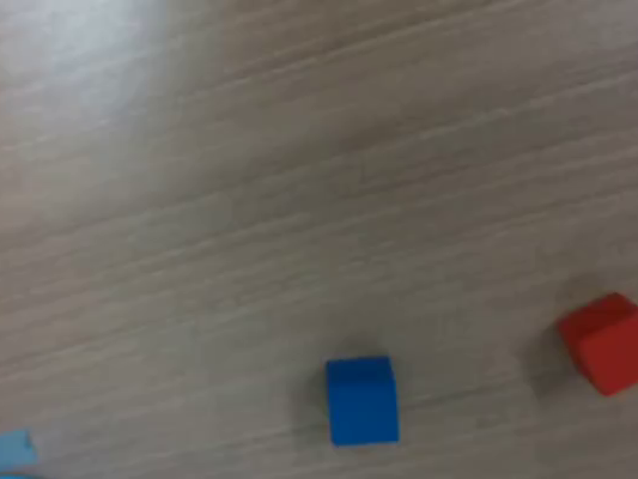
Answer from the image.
From this photo, how wide is the blue cube near (362, 401)? -> Close to 2.6 cm.
Tell me how far into the scene the red cube near (605, 343) sits, measured from the camera. -> Its depth is about 26.3 cm.
How far away from the viewer does the blue cube near (362, 401) sit? -> Estimated at 27.2 cm.
